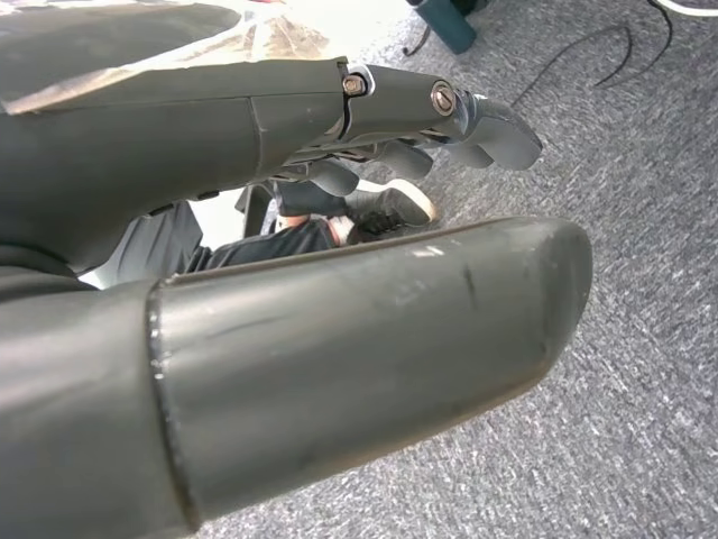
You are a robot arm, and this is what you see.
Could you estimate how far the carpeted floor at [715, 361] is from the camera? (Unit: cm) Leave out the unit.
53.9
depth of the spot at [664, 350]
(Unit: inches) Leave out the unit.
22.9
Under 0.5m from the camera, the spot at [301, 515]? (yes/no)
No
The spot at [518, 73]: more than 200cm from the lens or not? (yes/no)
No
